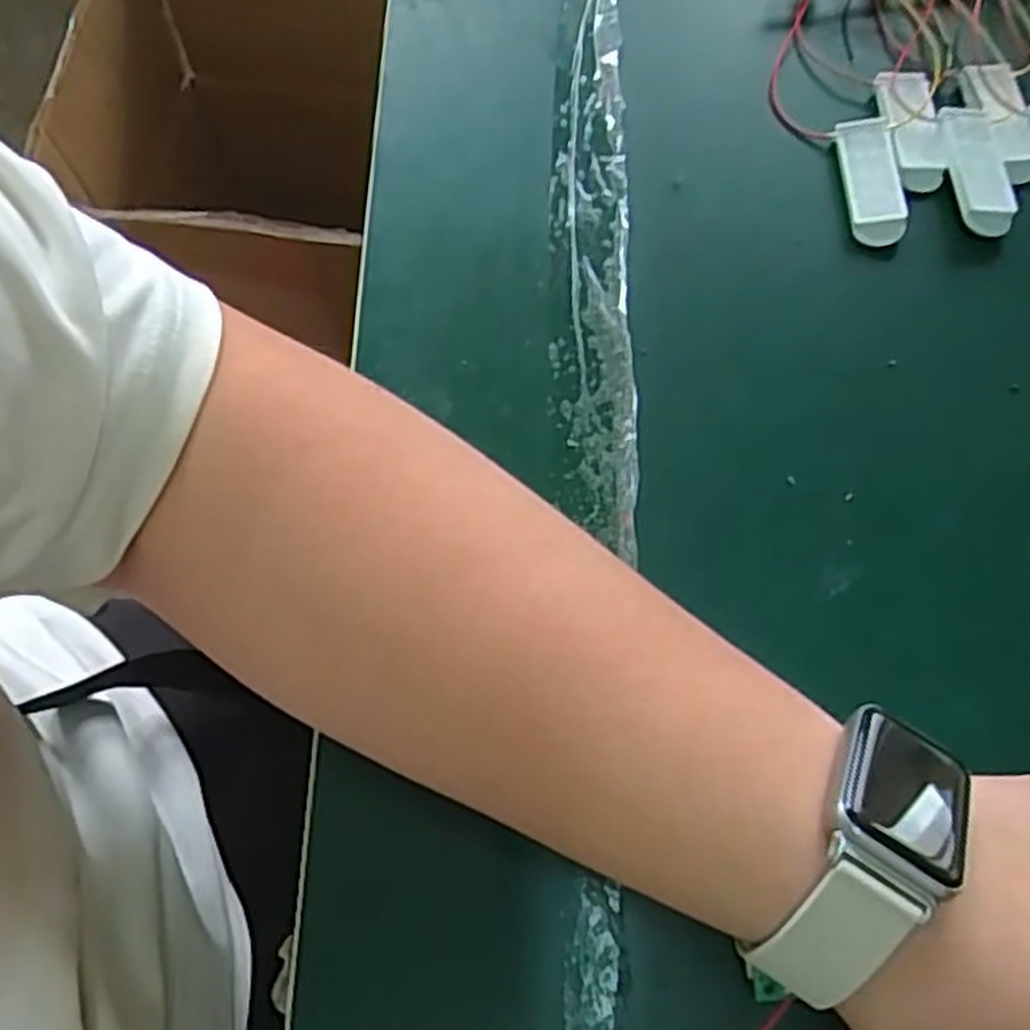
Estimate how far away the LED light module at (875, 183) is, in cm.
36.1
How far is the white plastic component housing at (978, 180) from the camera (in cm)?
36.0
